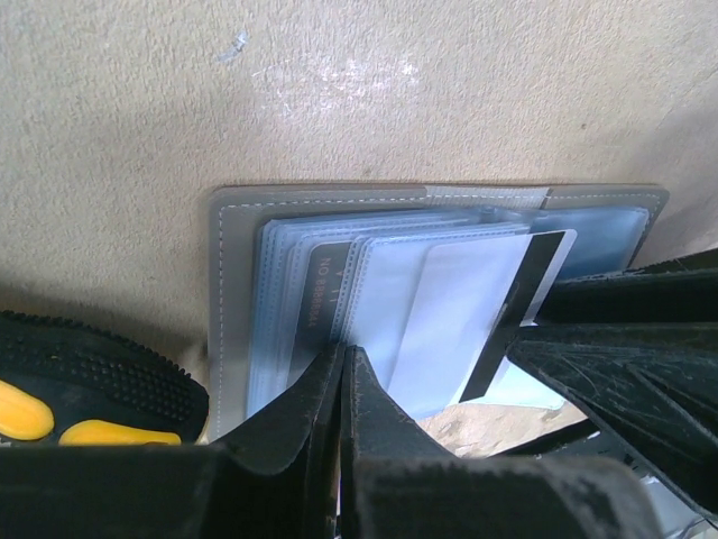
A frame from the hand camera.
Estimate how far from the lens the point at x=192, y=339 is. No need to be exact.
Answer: Approx. 140 millimetres.
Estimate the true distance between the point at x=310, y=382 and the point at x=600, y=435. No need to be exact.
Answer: Approx. 280 millimetres.
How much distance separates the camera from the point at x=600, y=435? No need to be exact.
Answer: Approx. 312 millimetres.
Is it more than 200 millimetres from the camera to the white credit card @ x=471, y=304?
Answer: No.
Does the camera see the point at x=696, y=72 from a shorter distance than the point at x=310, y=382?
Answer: No.
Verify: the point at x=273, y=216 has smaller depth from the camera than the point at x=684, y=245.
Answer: Yes.
